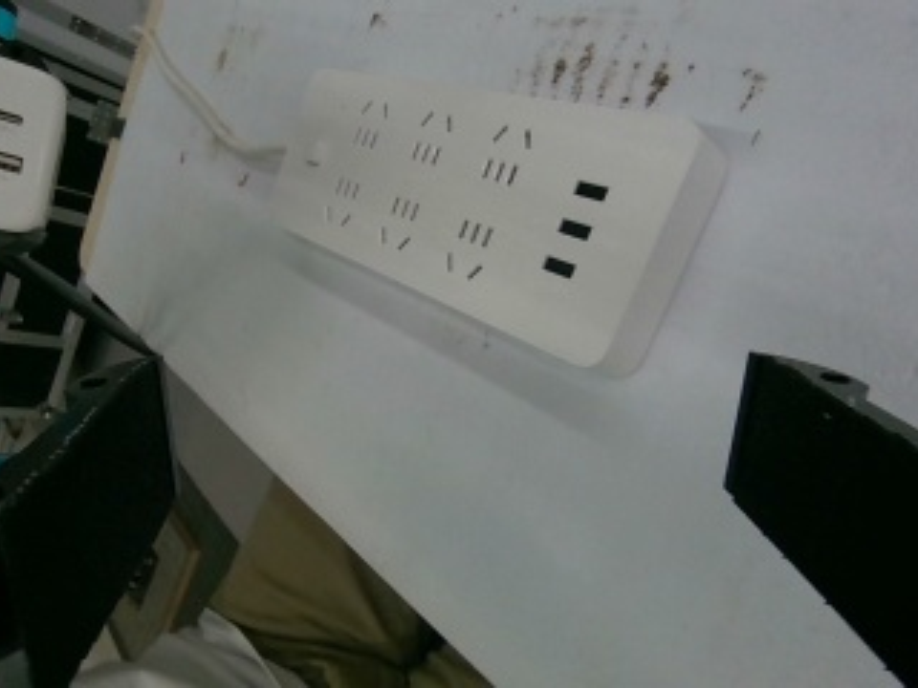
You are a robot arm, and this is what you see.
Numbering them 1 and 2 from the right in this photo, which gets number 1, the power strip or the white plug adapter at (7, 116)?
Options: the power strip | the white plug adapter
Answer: the power strip
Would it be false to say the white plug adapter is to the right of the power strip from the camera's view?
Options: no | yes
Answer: yes
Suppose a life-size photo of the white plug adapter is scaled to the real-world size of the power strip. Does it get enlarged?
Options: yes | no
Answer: yes
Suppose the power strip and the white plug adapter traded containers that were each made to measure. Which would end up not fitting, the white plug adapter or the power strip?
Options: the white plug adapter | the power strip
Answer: the power strip
